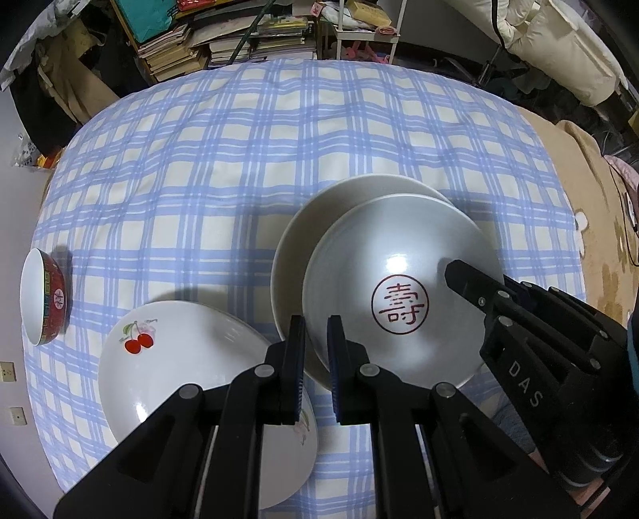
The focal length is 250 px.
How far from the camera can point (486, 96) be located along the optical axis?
26.2cm

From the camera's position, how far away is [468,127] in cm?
23.0

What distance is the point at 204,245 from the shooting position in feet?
0.629

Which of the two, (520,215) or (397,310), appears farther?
(520,215)

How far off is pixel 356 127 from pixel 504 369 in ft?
0.773

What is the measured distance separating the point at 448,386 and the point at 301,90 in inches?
12.04

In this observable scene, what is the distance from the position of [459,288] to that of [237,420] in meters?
0.131

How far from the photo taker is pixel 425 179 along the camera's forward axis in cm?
21.0

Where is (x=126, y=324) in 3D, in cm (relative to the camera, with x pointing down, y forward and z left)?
(5.0, 14.4, 14.6)

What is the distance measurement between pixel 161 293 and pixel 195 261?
0.142 feet

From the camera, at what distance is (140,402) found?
15.4 centimetres

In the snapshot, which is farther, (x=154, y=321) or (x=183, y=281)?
(x=183, y=281)

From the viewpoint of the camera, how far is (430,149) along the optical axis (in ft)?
0.730

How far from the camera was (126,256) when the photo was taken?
189 mm

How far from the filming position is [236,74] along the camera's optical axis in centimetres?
25.4

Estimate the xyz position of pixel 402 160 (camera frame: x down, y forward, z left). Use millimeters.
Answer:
(-97, 216, -84)

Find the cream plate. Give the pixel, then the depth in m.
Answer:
[308, 232], 0.147 m

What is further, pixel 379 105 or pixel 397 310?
pixel 379 105
